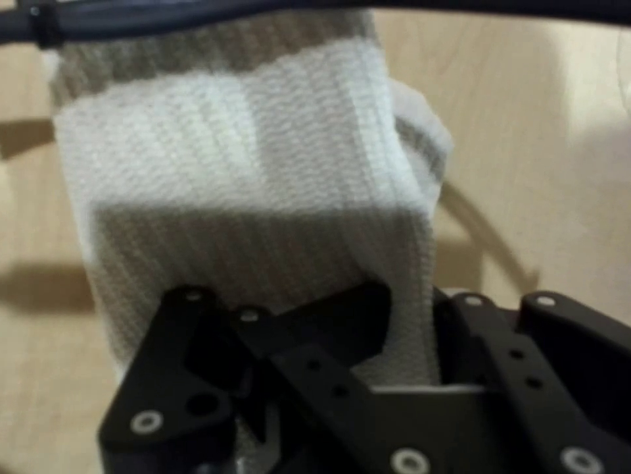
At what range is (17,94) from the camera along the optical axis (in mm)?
125

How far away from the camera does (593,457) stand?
7.2 centimetres

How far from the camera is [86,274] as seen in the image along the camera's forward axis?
0.139m

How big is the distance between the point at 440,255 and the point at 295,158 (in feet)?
0.370

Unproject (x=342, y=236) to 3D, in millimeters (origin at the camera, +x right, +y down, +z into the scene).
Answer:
(8, 0, 142)

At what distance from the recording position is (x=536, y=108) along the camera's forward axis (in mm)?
254

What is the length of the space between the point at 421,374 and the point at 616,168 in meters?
0.237

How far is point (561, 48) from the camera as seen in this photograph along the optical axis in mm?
262

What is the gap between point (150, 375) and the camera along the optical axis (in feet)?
0.314

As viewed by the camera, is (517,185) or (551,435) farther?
(517,185)

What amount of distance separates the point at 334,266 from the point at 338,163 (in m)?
0.032

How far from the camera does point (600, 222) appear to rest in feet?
0.985

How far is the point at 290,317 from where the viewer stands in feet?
0.402

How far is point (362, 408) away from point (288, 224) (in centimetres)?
6.8

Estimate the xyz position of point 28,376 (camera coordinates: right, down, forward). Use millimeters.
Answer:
(-81, 39, 132)

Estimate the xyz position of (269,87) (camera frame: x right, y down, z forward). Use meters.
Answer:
(-0.013, -0.040, 0.130)

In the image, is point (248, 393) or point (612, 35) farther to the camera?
point (612, 35)

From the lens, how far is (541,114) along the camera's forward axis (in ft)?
0.845

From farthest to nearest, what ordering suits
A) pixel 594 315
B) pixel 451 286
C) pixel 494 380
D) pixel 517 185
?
pixel 517 185, pixel 451 286, pixel 594 315, pixel 494 380

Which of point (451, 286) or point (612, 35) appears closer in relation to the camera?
point (451, 286)

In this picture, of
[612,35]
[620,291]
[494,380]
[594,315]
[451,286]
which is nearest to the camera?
[494,380]

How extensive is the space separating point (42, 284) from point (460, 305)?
0.115m

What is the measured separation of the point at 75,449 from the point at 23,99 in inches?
3.99
